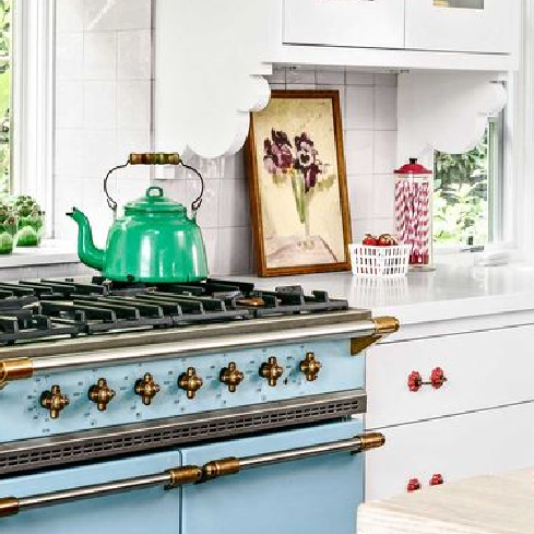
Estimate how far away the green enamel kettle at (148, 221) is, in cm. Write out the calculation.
Opposite edges: (67, 216), (196, 216)
Physical size ≈ 26.0 cm
Apparent size = 196 - 67 = 129 px
Focal length ≈ 1680 px
Depth = focal length × physical size / apparent size = 1680 × 26.0 / 129 = 338.6 cm
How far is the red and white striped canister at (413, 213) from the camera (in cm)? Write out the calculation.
Opposite edges: (413, 158), (412, 267)
Physical size ≈ 26.6 cm
Apparent size = √((413 - 412)² + (267 - 158)²) = 109 px
Depth = focal length × physical size / apparent size = 1680 × 26.6 / 109 = 410.0 cm
